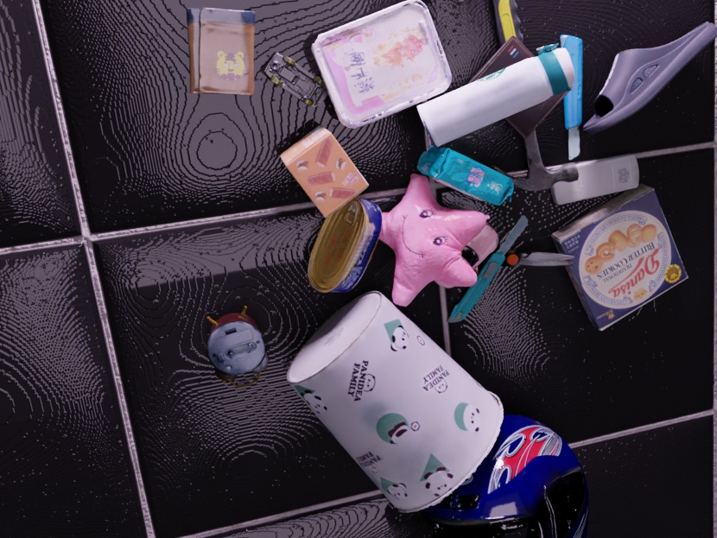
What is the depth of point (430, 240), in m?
1.13
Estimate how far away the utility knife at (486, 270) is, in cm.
123.2
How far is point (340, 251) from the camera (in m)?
1.13
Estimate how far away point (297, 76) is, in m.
1.09
